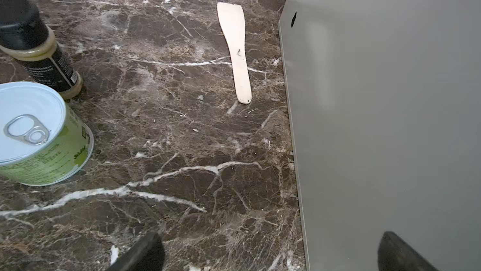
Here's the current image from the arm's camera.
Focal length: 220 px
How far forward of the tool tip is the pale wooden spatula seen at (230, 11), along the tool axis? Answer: 399 mm.
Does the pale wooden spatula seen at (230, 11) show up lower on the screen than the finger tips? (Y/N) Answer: N.
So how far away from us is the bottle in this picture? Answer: 189 mm.
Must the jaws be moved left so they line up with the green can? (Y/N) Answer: Y.
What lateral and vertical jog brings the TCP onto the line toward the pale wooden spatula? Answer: Left 69 mm / up 78 mm.
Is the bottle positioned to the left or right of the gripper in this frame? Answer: Left.
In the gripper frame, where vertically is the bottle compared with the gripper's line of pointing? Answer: Up 64 mm.
